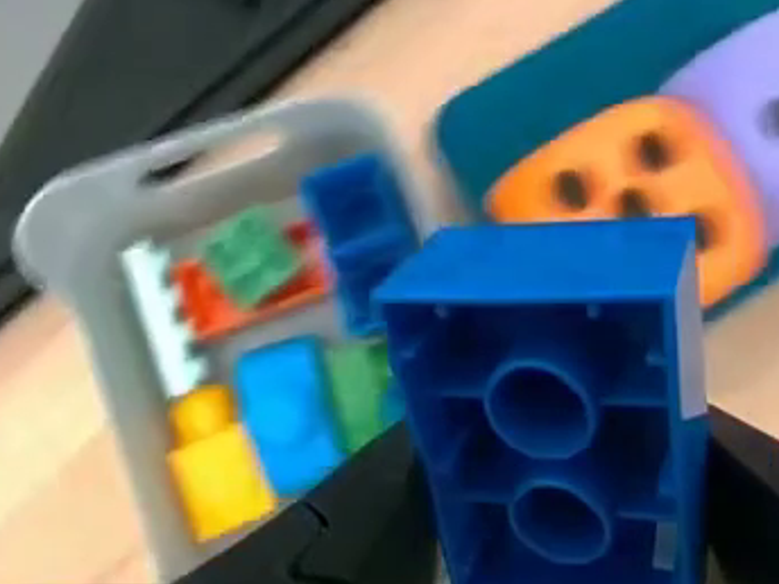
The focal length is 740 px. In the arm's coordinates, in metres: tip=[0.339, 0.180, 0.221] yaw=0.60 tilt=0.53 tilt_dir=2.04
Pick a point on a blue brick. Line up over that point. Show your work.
Blue brick: at (544, 431)
Where the gripper would land: (551, 429)
Offset right in the picture: about -0.005 m
Offset up in the picture: about 0.000 m
Picture right, in the arm's axes = (cos(yaw), sin(yaw)) = (cos(0.60), sin(0.60)) = (0.825, 0.565)
Picture up, in the arm's axes = (-sin(yaw), cos(yaw)) = (-0.565, 0.825)
Move = offset right * picture right + offset up * picture up = -0.005 * (0.825, 0.565) + 0.000 * (-0.565, 0.825) = (-0.004, -0.003) m
New position = tip + move = (0.339, 0.180) + (-0.004, -0.003) = (0.335, 0.177) m
Distance to move = sqrt((-0.004)^2 + (-0.003)^2) = 0.005 m
Lined up to begin with (within 0.02 m)? 0.005 < 0.02, so yes
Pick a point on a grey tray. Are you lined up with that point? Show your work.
Grey tray: at (93, 259)
Where the gripper would land: (551, 429)
Offset right in the picture: about -0.148 m
Offset up in the picture: about 0.065 m
Picture right, in the arm's axes = (cos(yaw), sin(yaw)) = (cos(0.60), sin(0.60)) = (0.825, 0.565)
Picture up, in the arm's axes = (-sin(yaw), cos(yaw)) = (-0.565, 0.825)
Move = offset right * picture right + offset up * picture up = -0.148 * (0.825, 0.565) + 0.065 * (-0.565, 0.825) = (-0.159, -0.030) m
New position = tip + move = (0.339, 0.180) + (-0.159, -0.030) = (0.180, 0.150) m
Distance to move = sqrt((-0.159)^2 + (-0.030)^2) = 0.162 m
Lined up (within 0.02 m)? 0.162 >= 0.02, so no
